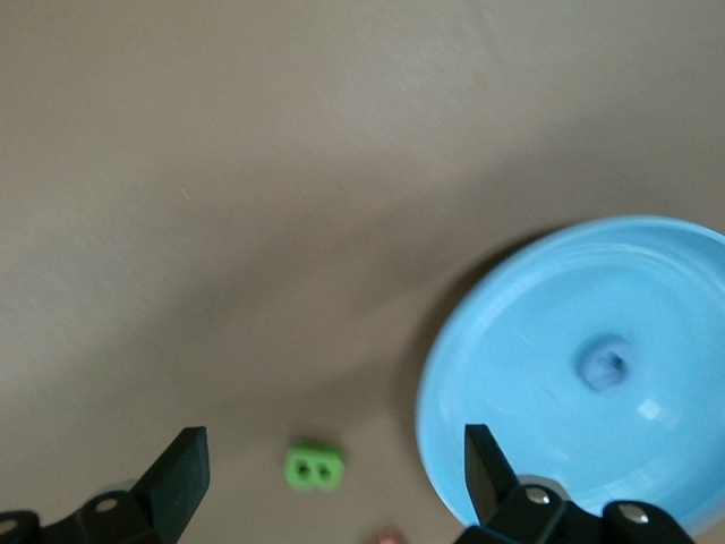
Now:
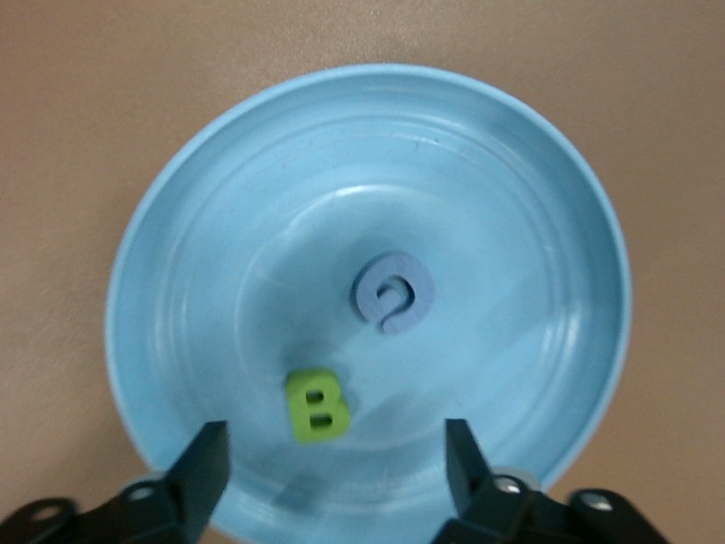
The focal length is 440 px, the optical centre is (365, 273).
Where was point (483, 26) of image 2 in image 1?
out of view
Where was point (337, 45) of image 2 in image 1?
[621, 184]
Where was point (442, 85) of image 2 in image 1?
[707, 239]
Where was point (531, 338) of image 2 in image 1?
[694, 416]
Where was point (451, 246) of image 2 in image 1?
[656, 339]
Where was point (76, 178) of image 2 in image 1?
[414, 242]
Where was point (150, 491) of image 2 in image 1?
on the gripper
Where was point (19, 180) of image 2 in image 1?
[377, 236]
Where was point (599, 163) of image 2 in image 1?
out of view
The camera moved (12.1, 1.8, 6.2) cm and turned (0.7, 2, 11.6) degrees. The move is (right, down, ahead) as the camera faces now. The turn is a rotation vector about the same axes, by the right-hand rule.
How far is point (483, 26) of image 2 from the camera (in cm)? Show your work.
In image 1: out of view, so can't triangulate
Estimated depth ≈ 16.7 cm
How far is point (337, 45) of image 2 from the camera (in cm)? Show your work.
In image 1: (621, 184)
Lens distortion: small
Corrected for the turn = (621, 184) rotated by (-0.7, -2, -11.6) degrees = (578, 144)
Disparity in x = 578 - 337 = 241 px
Pixels from centre = 578 - 365 = 213 px
Depth = (focal length × move right - pixels from centre × move ahead) / disparity = (440 × 12.1 - 213 × 6.2) / 241 = (5324 - 1320.6) / 241 = 4003.4 / 241 = 16.6 cm
